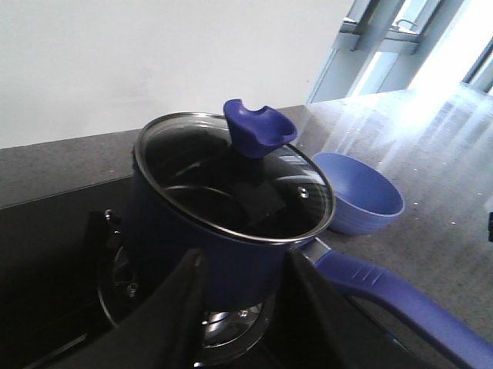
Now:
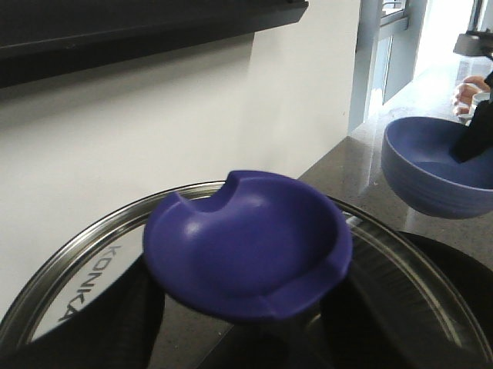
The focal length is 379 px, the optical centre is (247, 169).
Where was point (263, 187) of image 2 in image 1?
moved
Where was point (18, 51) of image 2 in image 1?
out of view
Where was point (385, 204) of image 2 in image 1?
hidden
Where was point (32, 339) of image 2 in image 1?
on the gripper
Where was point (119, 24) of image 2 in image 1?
out of view
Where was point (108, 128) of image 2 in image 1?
out of view
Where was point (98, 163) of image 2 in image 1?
out of view
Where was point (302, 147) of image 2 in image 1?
[254, 90]
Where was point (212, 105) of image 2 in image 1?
out of view
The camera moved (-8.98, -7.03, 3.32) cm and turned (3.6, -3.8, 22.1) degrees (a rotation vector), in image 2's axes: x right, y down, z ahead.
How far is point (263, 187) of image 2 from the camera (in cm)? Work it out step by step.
In image 1: it moved, so can't triangulate
Depth: about 13.5 cm
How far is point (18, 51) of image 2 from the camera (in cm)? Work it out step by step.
In image 1: out of view, so can't triangulate
Depth: about 20.6 cm
